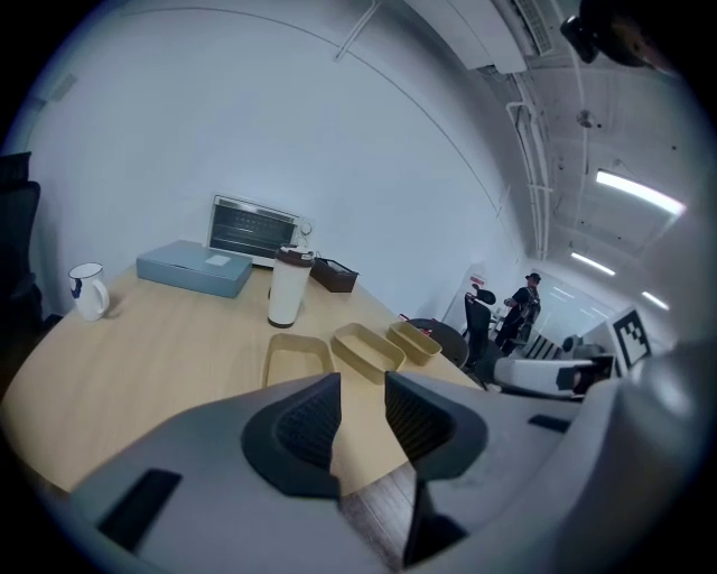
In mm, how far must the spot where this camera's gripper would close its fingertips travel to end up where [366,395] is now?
232

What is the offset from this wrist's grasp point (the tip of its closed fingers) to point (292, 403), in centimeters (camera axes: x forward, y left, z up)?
(-4.5, 3.8, 0.1)

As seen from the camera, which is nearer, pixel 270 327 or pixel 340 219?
pixel 270 327

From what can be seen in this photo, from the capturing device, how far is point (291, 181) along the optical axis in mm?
763

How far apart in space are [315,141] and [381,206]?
57.6cm

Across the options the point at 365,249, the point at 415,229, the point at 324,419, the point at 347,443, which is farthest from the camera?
the point at 415,229

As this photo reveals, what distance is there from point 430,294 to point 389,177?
1278mm

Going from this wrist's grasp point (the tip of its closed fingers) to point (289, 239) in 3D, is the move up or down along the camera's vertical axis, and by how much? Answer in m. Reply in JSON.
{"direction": "up", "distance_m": 0.256}

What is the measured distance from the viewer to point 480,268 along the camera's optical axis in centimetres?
202.7

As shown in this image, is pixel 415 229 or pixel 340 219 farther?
pixel 415 229

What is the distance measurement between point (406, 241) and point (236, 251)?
116.3cm

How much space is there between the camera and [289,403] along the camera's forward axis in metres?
0.06

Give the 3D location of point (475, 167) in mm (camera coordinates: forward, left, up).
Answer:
(1388, -1246, 1301)

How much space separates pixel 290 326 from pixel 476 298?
182.1cm

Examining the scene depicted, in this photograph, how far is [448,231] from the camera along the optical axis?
1.54m

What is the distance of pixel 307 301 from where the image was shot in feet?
1.83

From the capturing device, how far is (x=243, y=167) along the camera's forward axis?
2.038ft

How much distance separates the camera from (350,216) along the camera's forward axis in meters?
1.01

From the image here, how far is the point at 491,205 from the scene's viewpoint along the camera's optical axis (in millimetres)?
1776

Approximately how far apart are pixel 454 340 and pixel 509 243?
284.5 centimetres

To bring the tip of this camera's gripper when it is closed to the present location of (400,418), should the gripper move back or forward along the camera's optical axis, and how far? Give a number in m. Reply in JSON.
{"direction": "back", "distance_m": 0.032}

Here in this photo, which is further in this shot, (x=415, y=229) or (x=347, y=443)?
(x=415, y=229)

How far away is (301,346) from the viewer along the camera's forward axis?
323 mm

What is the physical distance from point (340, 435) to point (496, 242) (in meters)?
3.12

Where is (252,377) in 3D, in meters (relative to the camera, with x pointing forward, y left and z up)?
(0.231, 0.177, -0.147)

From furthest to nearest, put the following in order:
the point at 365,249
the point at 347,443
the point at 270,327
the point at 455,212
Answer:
the point at 455,212 > the point at 365,249 > the point at 270,327 > the point at 347,443

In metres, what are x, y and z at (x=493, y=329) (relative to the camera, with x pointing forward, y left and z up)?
(2.522, -2.381, -0.741)
